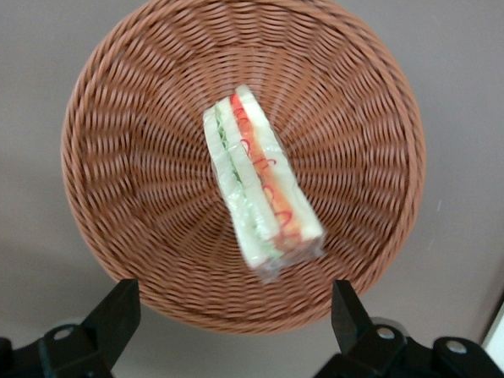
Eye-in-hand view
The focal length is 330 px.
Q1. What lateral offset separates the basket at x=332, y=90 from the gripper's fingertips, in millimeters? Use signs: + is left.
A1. -75

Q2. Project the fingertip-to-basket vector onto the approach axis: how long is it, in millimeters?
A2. 144

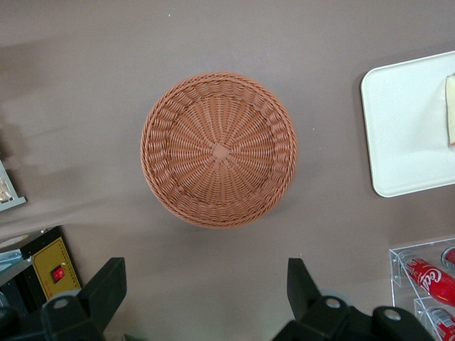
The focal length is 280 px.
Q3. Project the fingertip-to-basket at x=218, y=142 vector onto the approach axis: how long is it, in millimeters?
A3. 408

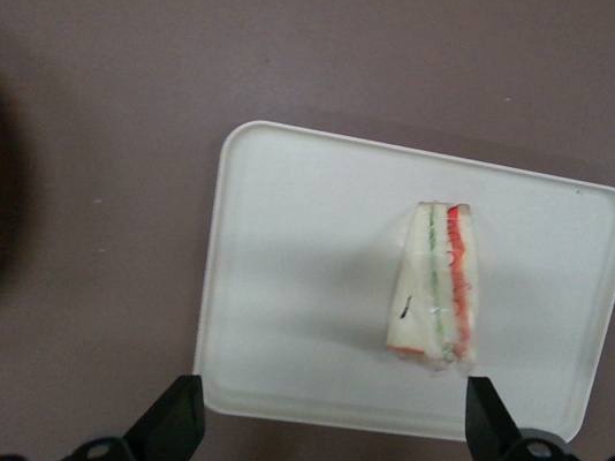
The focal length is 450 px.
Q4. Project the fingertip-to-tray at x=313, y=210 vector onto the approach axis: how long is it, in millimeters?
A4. 241

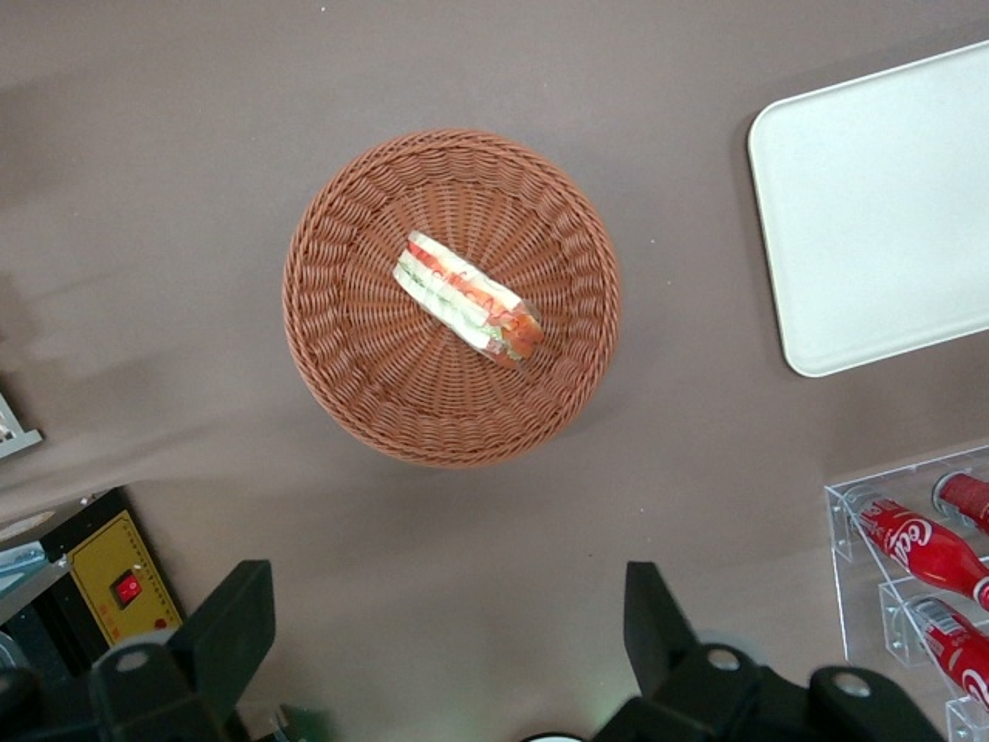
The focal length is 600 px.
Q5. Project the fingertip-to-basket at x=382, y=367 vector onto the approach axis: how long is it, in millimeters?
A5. 415

